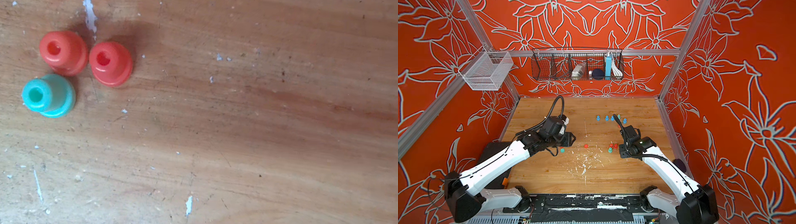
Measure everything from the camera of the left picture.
1. What's the grasp width for the red cone-shaped plastic stamp at (63, 52)? Give it in m. Roughly is fine. Return JSON.
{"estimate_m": 0.03}
2. How far is the teal stamp at (49, 95) from me, looking through this camera? Give it in m. Roughly is fine. Return JSON.
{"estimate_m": 0.16}
